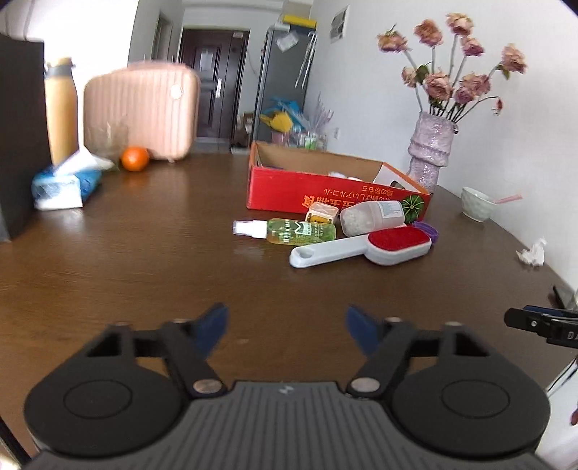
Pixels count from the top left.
Query: Report the depth value at the point at (61, 184). I need it in inches.
Result: 12.4
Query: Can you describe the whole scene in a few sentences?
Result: A large brown table fills most of the view, with a red-sided open box and a group of small items near its far end. A patterned vase of pinkish flowers stands at the right, and a ribbed pale pink object sits at the left. Behind the table there is a dark door and a pale wall, and a black gripper shows at the bottom.
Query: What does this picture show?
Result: It shows a brown table in a room with a red open box, assorted small items and a vase of flowers on it, seen from above a black gripper.
Query: Hey, which is nearer the camera, the red cardboard box at (335, 193) or the point at (144, 112)?
Result: red cardboard box
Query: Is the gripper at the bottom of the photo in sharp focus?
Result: No, the dark gripper at the bottom is blurry.
